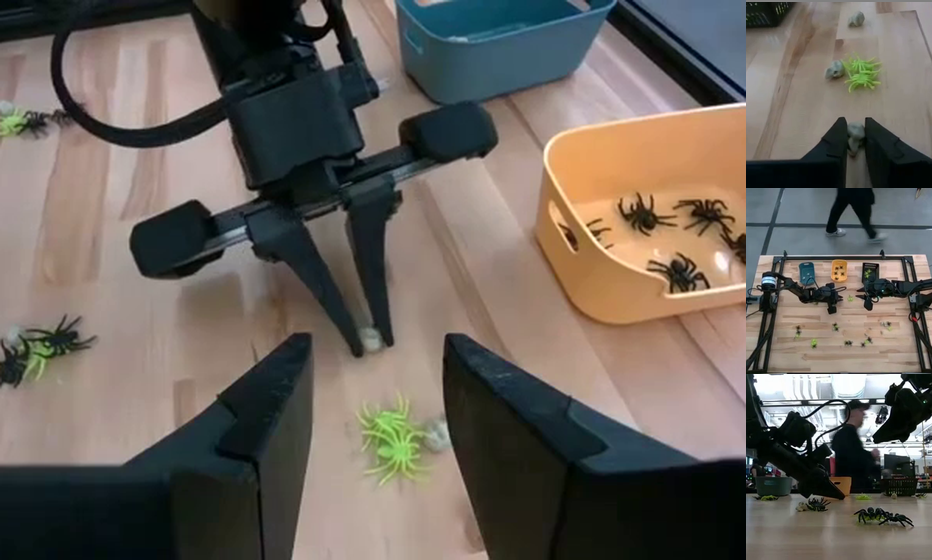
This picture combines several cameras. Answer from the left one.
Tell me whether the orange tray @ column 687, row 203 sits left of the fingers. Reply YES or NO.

NO.

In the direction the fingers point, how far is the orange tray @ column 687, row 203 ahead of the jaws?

214 mm.

